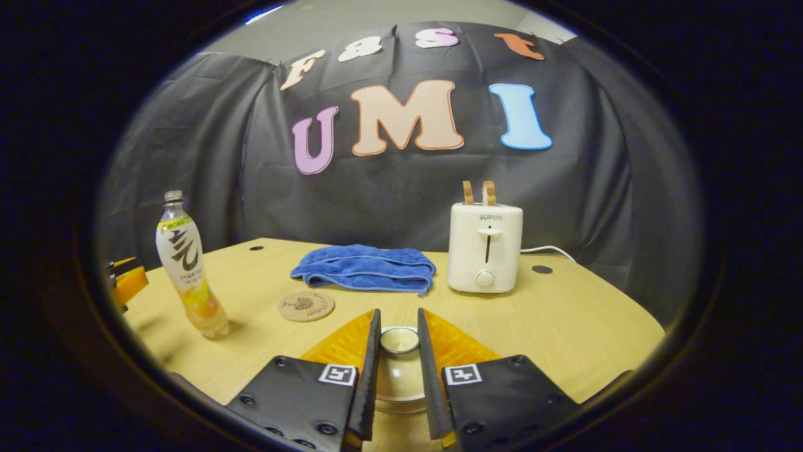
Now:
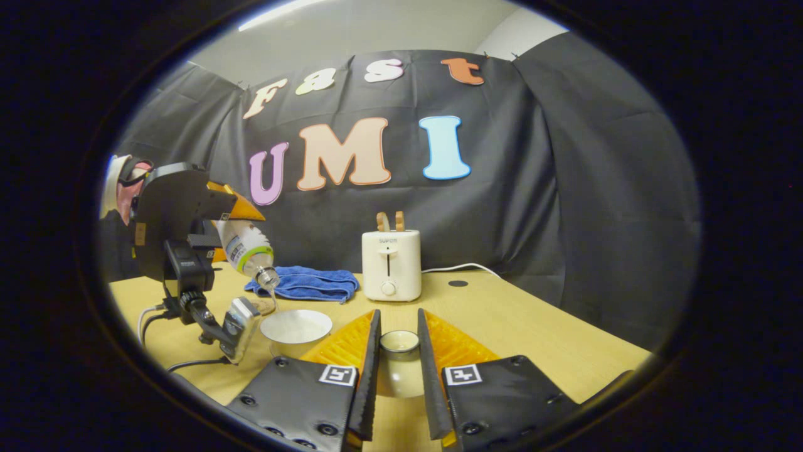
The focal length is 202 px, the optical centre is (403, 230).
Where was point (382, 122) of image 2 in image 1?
[448, 84]
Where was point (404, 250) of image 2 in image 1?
[508, 231]
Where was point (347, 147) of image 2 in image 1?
[410, 108]
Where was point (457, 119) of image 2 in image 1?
[529, 89]
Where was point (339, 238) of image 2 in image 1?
[402, 211]
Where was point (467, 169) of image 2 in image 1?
[548, 141]
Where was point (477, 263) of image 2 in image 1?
[556, 246]
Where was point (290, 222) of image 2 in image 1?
[343, 192]
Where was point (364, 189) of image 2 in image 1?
[432, 155]
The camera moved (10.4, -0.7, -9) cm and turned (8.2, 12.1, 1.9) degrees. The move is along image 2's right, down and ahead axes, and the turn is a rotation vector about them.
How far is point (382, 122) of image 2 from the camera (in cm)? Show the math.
Same point in image 1: (448, 84)
Lens distortion: too large to triangulate
Estimated depth ~ 71.8 cm
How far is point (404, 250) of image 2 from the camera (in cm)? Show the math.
Same point in image 1: (508, 231)
Lens distortion: too large to triangulate
Estimated depth ~ 41.5 cm
